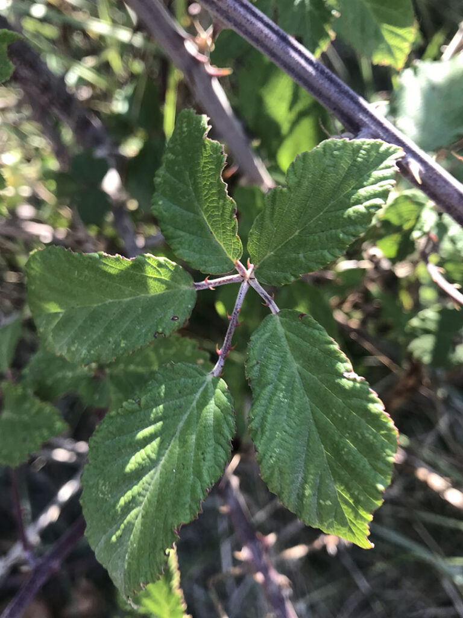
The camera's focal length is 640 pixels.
Any idea how wide the green leaflet near (316, 426) is?
(1) 33 mm
(2) 17 mm
(1) 33 mm
Report the longest visible dimension of the green leaflet near (316, 426).
(1) 62 mm
(2) 36 mm
(3) 108 mm
(4) 188 mm
(1) 62 mm
Depth to the green leaflet near (316, 426), please.
(1) 82 mm
(2) 161 mm
(2) 161 mm
